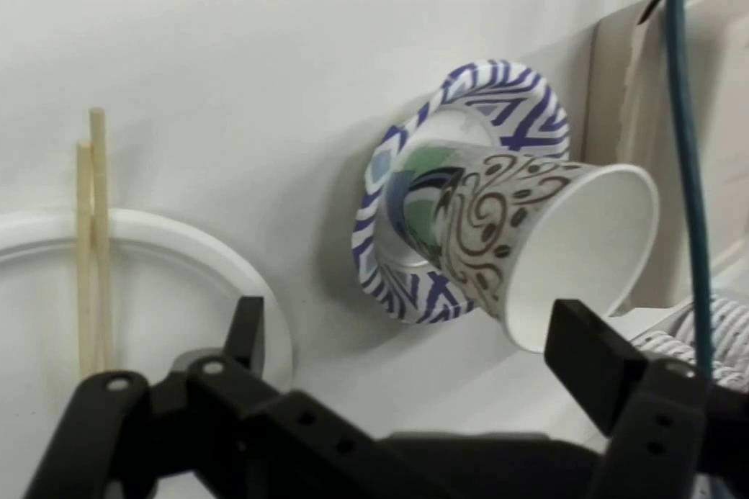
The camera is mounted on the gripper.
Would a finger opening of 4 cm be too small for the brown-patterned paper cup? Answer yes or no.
yes

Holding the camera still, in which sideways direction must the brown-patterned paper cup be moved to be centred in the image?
left

